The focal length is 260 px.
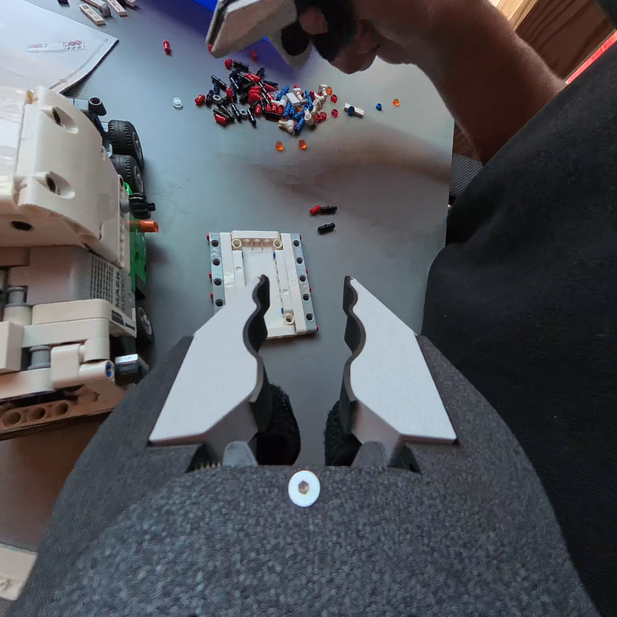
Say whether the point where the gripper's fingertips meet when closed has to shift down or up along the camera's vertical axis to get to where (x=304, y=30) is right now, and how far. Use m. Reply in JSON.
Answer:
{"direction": "up", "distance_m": 0.191}

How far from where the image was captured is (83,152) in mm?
106

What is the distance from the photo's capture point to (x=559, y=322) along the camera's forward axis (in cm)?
14.6

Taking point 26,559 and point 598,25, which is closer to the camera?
point 26,559

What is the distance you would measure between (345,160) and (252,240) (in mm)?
149

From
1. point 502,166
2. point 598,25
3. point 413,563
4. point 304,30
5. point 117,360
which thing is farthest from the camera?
point 598,25

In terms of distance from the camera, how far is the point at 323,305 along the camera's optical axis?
210 millimetres

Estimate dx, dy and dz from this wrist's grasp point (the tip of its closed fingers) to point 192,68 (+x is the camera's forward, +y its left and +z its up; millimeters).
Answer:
(107, 117, 226)

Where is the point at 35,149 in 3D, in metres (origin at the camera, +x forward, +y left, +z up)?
(0.091, 0.096, 0.056)

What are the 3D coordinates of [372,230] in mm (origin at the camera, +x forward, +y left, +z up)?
(252, -62, 76)

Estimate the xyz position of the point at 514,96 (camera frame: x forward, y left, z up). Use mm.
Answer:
(248, -197, 204)

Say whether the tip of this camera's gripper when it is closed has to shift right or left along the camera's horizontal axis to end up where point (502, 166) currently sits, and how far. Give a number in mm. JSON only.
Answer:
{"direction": "right", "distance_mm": 160}

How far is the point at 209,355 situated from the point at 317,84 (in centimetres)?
35.9

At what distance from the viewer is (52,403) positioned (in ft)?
0.368

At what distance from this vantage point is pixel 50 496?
13.2 centimetres

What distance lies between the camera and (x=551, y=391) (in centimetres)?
14.2

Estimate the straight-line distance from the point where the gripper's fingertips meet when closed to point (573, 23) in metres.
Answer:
0.766

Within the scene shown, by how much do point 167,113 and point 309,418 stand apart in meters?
0.288

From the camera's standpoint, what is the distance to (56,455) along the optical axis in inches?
5.43

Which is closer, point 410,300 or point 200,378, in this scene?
point 200,378

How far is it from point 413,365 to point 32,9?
425 mm

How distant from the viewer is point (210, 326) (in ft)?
0.323

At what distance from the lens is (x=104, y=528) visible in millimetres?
48

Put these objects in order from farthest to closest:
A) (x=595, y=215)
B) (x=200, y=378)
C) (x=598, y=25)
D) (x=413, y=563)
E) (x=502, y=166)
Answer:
(x=598, y=25) > (x=502, y=166) > (x=595, y=215) > (x=200, y=378) > (x=413, y=563)

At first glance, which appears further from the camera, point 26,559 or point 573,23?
point 573,23

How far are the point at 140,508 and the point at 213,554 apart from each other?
17 mm

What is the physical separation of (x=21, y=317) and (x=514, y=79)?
1.293 feet
